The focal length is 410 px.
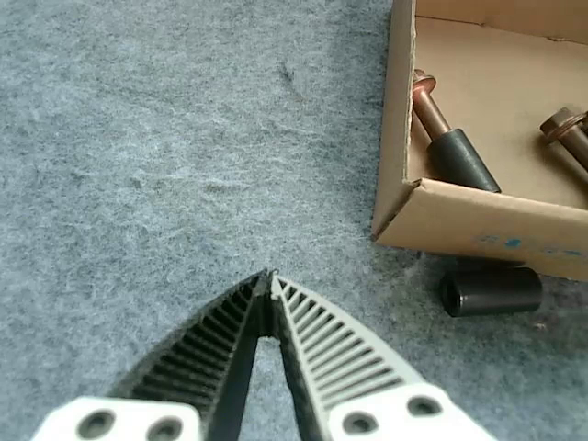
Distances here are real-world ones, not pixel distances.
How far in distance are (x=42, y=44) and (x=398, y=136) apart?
19.1cm

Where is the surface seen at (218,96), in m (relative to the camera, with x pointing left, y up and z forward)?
(0.038, 0.063, 0.209)

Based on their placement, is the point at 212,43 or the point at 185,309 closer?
the point at 185,309

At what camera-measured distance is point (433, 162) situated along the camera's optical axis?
0.195 metres

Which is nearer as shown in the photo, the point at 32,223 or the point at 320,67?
the point at 32,223

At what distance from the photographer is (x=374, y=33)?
229 millimetres

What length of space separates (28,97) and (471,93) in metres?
0.222

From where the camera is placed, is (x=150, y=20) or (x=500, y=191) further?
(x=150, y=20)

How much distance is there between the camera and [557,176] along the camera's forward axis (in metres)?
0.195

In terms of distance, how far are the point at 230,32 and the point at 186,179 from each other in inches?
3.60

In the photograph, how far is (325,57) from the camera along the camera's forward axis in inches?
8.71

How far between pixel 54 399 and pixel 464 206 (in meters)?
0.160

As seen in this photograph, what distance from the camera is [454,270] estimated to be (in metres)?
0.178

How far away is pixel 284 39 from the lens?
22.5cm

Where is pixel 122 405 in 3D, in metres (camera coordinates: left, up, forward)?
(0.031, -0.033, 0.075)

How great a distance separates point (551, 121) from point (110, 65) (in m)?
0.219

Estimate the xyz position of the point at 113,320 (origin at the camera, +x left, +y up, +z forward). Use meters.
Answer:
(0.071, -0.039, 0.164)

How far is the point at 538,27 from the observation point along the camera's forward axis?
0.228m

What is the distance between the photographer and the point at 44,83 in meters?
0.208

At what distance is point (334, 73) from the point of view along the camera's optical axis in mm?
217

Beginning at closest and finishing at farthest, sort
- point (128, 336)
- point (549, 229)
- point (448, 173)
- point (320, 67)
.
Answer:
1. point (549, 229)
2. point (128, 336)
3. point (448, 173)
4. point (320, 67)

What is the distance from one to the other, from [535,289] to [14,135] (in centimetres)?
23.8

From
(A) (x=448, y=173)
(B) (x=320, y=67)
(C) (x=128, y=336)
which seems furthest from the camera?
(B) (x=320, y=67)
